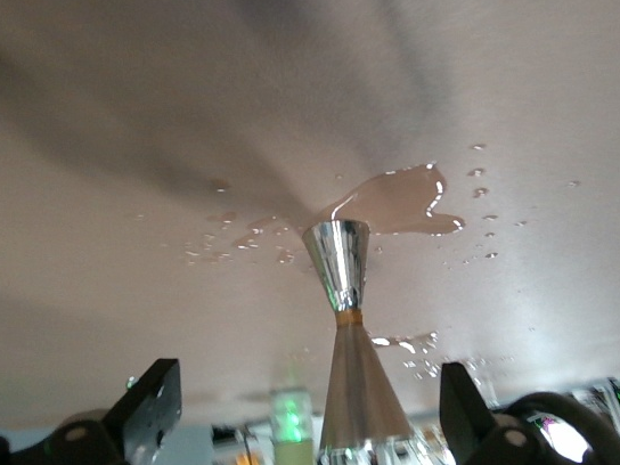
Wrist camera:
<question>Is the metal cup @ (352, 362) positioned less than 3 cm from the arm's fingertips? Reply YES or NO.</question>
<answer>NO.</answer>
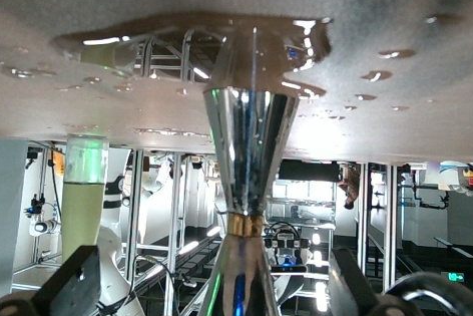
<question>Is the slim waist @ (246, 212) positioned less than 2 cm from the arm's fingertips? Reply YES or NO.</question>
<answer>NO.</answer>
